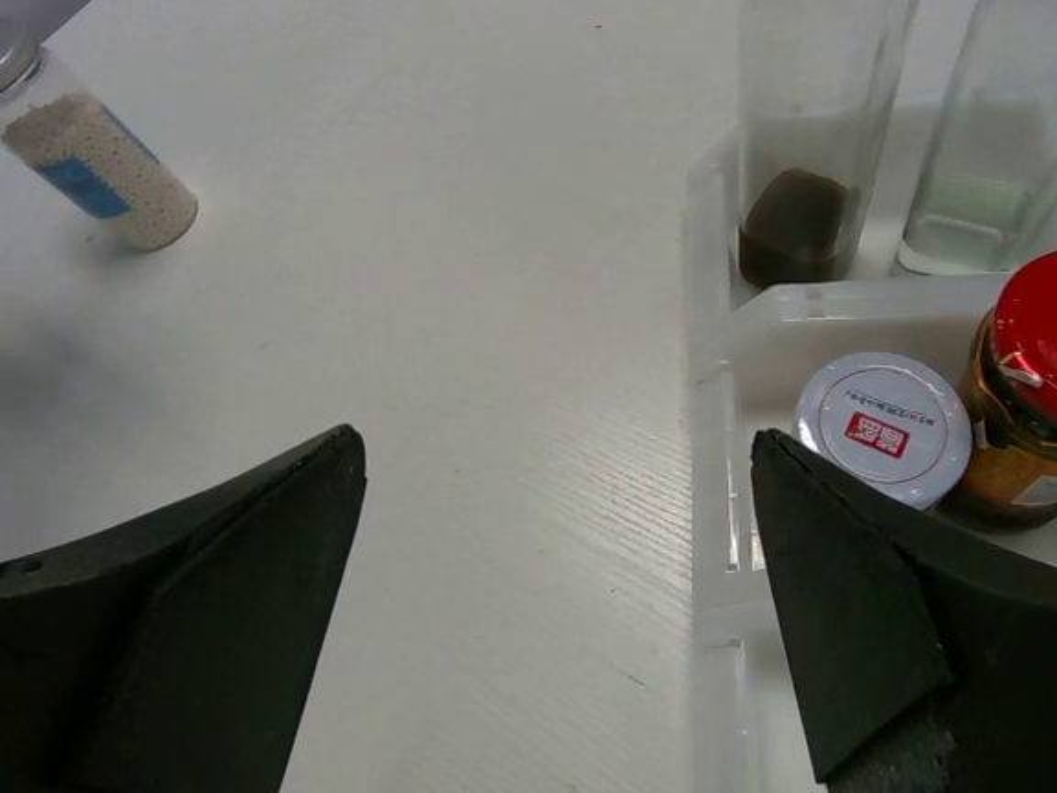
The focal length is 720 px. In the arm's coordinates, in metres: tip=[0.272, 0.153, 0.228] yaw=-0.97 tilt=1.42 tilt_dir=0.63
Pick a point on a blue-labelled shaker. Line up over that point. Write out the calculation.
Blue-labelled shaker: at (92, 160)
Where the gripper would land: (657, 629)
Offset right in the image ≈ -0.332 m
Offset up in the image ≈ 0.267 m
Image right, in the arm's axes = (cos(yaw), sin(yaw)) = (cos(-0.97), sin(-0.97)) = (0.565, -0.825)
Image up, in the arm's axes = (-sin(yaw), cos(yaw)) = (0.825, 0.565)
Move = offset right * image right + offset up * image up = -0.332 * (0.565, -0.825) + 0.267 * (0.825, 0.565) = (0.033, 0.425) m
Goal = tip + move = (0.272, 0.153) + (0.033, 0.425) = (0.305, 0.578) m
Length of the move = sqrt(0.033^2 + 0.425^2) = 0.426 m
Already lined up (within 0.02 m)? 0.426 >= 0.02, so no
